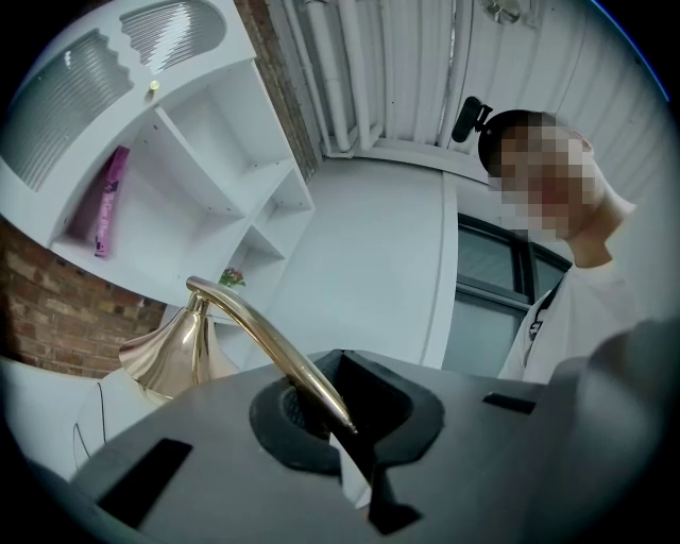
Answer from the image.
Query: Which of these two is further from the camera: the point at <473, 220>, the point at <455, 340>?
Result: Comparing how far the point at <473, 220> and the point at <455, 340> are from the camera, the farther is the point at <473, 220>.
Query: Which of these two is further from the camera: the point at <449, 249>, the point at <478, 245>?
Result: Comparing how far the point at <449, 249> and the point at <478, 245> are from the camera, the farther is the point at <478, 245>.
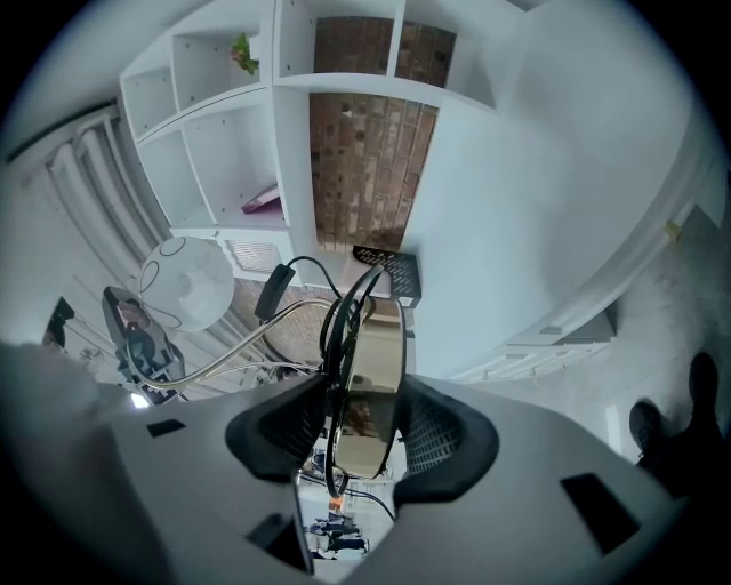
Query: Which of these two is further from the camera: the point at <230, 330>, the point at <321, 216>?
Result: Comparing how far the point at <230, 330> and the point at <321, 216> are from the camera, the farther is the point at <230, 330>.
Query: Which of these two is further from the camera: the point at <342, 192>, the point at <463, 240>?
Result: Comparing how far the point at <342, 192> and the point at <463, 240> are from the camera, the farther is the point at <342, 192>.
